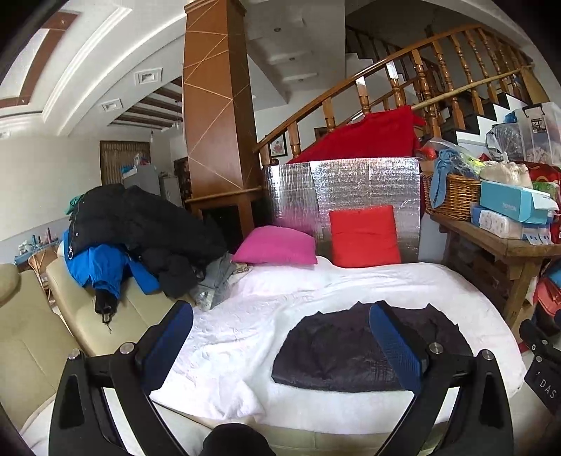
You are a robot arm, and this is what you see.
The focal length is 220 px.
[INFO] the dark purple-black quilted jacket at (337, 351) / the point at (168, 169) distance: 575.4 cm.
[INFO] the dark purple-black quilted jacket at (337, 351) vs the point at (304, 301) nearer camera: The dark purple-black quilted jacket at (337, 351).
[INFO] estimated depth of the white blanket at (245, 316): 77.6 cm.
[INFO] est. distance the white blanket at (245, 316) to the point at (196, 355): 25.1 cm.
